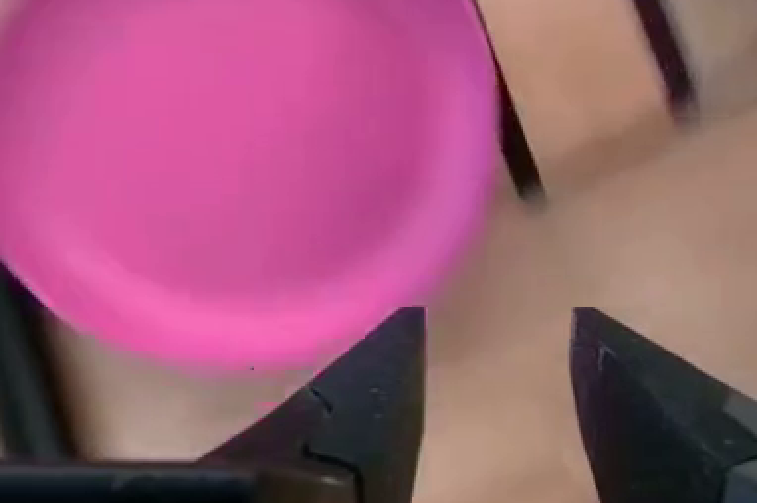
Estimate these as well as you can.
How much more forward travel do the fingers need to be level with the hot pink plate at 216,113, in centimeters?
Approximately 16.4 centimeters.
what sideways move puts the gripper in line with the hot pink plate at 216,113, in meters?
Left 0.105 meters.
